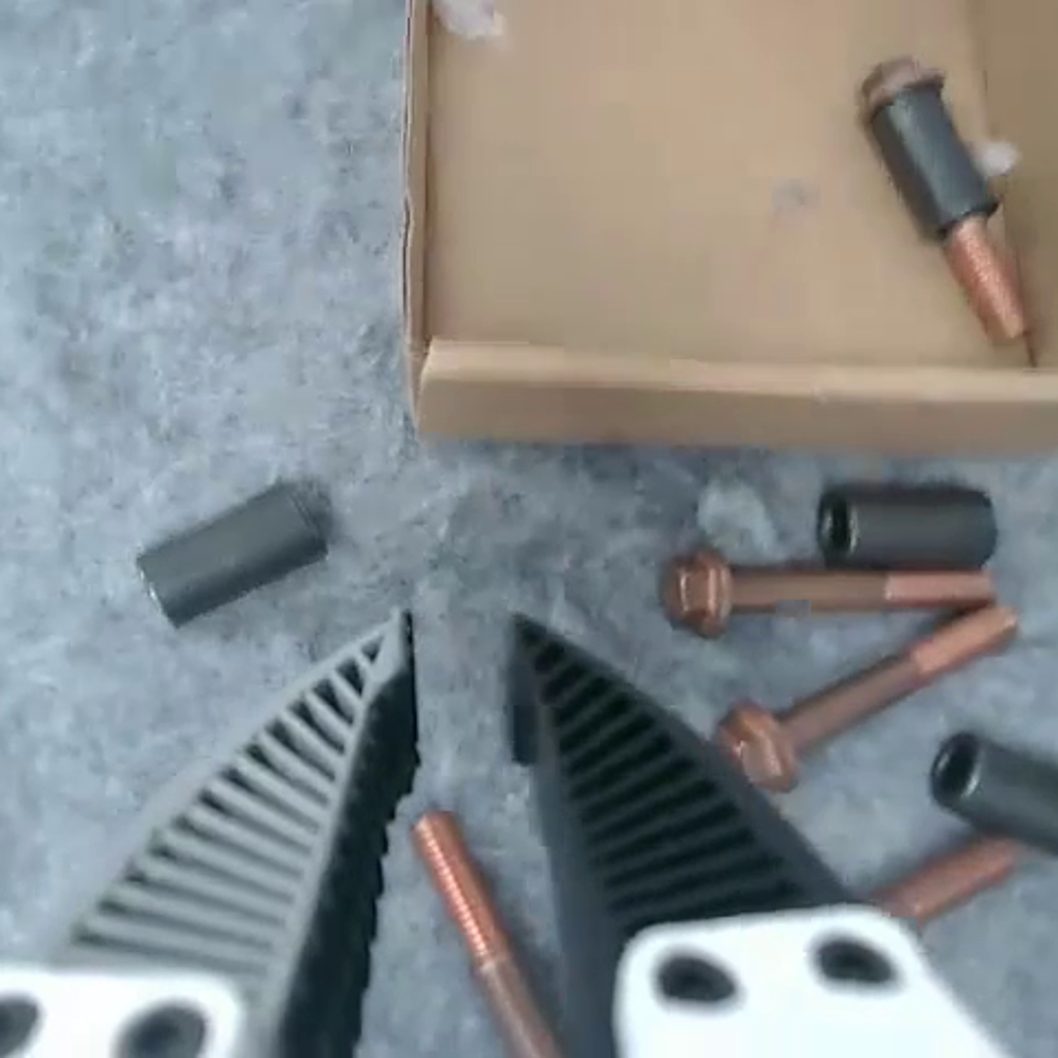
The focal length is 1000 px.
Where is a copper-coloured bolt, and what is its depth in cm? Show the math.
Location: (702, 589)
Edges: (664, 592), (992, 592)
Apparent size = 992 - 664 = 328 px
Real size ~ 6.3 cm
Distance = focal length * real size / apparent size = 1000 * 6.3 / 328 = 19.2 cm
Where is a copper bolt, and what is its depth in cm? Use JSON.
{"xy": [444, 849], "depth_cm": 16.9}
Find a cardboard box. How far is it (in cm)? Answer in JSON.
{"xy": [668, 252], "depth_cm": 19.5}
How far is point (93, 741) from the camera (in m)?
0.169
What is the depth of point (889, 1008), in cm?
7.1
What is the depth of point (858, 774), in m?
0.185
